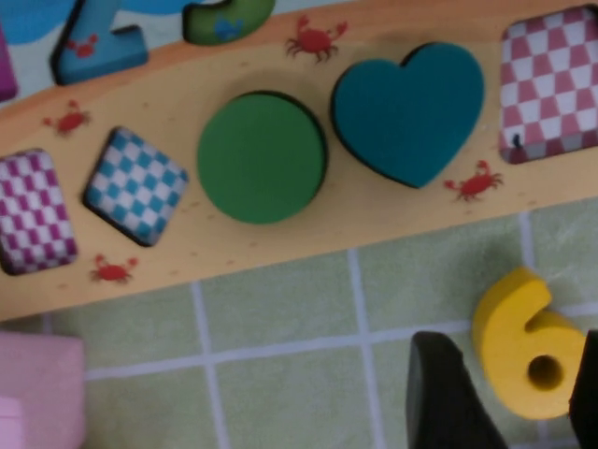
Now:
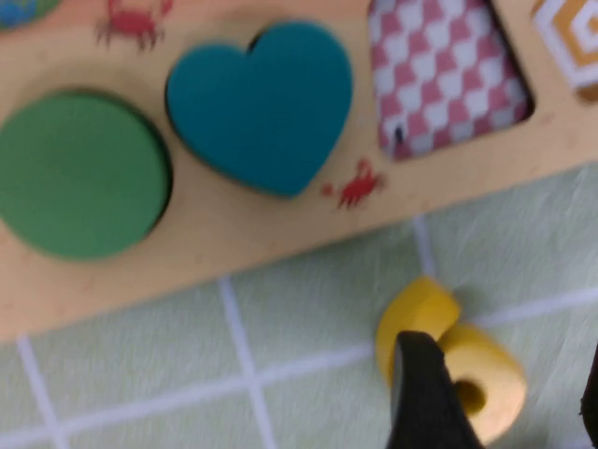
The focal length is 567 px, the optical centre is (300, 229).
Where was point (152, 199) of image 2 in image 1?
[312, 180]
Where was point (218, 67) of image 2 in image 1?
[375, 79]
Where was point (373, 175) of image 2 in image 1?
[490, 174]
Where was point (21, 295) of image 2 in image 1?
[199, 247]
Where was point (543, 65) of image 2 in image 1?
out of view
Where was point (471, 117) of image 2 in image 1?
[581, 131]
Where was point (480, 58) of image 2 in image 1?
[594, 82]
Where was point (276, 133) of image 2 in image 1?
[416, 134]
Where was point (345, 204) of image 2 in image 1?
[463, 197]
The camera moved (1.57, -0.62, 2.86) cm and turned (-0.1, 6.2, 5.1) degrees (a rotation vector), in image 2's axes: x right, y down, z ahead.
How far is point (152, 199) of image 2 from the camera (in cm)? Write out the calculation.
Match in image 1: (312, 180)
Lens distortion: small
With the camera's turn undone = (312, 180) rotated by (0.1, -6.2, -5.1) degrees = (246, 181)
Shift in x = 246 - 152 = 94 px
Pixels from centre = 246 - 300 = -54 px
Depth = (focal length * move right - pixels from centre * move ahead) / shift = (567 * 1.57 - (-54) * 2.86) / 94 = (890.19 - (-154.44)) / 94 = 1044.63 / 94 = 11.1 cm
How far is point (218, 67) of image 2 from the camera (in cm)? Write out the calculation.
Match in image 1: (375, 79)
Lens distortion: small
With the camera's turn undone = (375, 79) rotated by (0.1, -6.2, -5.1) degrees = (300, 76)
Shift in x = 300 - 218 = 82 px
Pixels from centre = 300 - 300 = 0 px
Depth = (focal length * move right - pixels from centre * move ahead) / shift = (567 * 1.57 - 0 * 2.86) / 82 = (890.19 - 0) / 82 = 890.19 / 82 = 10.9 cm
